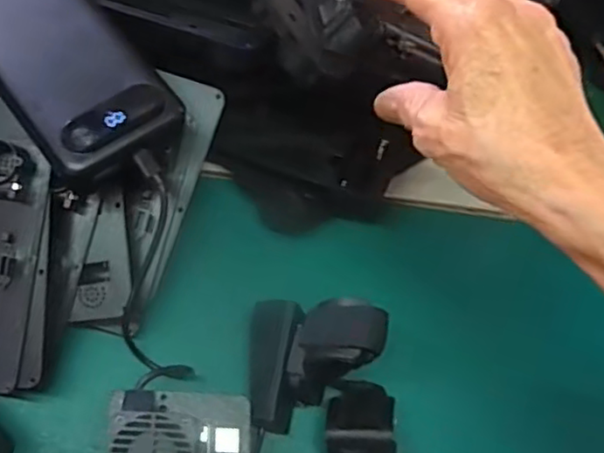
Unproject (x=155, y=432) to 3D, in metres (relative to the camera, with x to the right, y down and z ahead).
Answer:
(-0.070, 0.098, 0.289)

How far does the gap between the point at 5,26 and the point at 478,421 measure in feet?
1.16

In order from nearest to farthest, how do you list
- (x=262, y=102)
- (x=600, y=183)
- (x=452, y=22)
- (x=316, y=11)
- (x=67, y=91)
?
(x=600, y=183) < (x=452, y=22) < (x=67, y=91) < (x=316, y=11) < (x=262, y=102)

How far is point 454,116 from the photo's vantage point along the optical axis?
27.4 cm

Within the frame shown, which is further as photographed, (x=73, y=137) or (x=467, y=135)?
(x=73, y=137)

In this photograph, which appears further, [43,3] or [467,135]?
[43,3]

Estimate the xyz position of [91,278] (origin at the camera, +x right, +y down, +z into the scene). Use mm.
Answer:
(-118, 29, 339)

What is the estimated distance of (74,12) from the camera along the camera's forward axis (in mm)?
341

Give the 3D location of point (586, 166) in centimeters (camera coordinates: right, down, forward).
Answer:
(9.8, -2.1, 24.9)

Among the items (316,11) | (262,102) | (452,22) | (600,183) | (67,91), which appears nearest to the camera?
(600,183)

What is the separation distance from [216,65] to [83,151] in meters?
0.10

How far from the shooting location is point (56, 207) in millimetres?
324

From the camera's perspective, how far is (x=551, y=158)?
0.25 m

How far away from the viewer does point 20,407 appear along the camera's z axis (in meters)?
0.34

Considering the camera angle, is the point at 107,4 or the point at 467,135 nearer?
the point at 467,135

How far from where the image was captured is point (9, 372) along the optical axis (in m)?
0.31

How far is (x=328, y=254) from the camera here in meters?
0.41

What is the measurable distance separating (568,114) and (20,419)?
0.30m

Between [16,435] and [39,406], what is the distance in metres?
0.02

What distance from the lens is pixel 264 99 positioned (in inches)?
15.64

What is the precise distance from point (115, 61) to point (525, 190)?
0.682 ft

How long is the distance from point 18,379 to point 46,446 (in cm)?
4.8

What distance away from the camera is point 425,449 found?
0.40 metres
